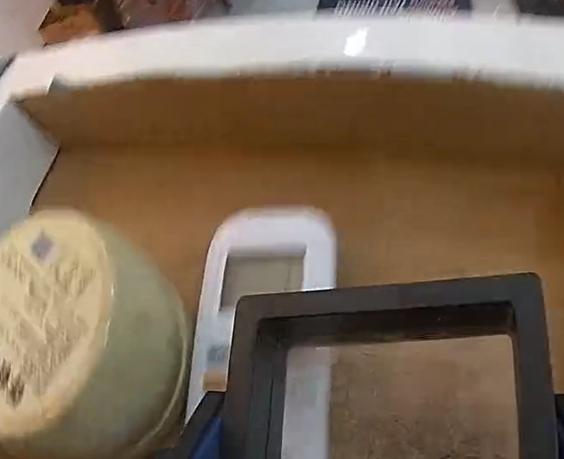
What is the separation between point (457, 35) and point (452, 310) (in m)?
0.149

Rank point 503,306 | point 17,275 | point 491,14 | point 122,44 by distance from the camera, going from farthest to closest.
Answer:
1. point 491,14
2. point 122,44
3. point 17,275
4. point 503,306

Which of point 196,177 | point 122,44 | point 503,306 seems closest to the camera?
point 503,306

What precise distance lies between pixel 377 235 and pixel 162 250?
0.075 metres

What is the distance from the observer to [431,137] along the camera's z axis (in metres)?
0.154

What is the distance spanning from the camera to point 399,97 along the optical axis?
0.473 ft

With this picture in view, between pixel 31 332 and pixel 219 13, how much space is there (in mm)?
1583

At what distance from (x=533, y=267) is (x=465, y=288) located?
50mm

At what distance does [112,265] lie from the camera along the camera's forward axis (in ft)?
0.422

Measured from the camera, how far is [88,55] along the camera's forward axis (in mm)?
284

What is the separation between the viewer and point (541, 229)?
14.2cm

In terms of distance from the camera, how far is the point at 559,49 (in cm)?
18.7

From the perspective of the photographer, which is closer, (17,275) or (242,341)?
(242,341)

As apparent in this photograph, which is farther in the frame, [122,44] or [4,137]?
[122,44]

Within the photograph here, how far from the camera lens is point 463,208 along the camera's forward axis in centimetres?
15.2

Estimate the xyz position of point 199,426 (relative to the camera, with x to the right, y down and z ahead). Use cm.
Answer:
(-1.8, 3.9, 10.1)

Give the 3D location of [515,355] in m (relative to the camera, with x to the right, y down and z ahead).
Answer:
(0.048, 0.026, 0.098)

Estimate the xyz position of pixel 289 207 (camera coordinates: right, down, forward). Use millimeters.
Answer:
(2, -7, 171)

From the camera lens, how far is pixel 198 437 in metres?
0.098

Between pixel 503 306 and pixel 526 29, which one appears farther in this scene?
pixel 526 29

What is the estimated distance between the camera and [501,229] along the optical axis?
0.146 metres

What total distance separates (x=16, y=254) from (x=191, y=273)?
0.192 ft

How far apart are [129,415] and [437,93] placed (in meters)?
0.120
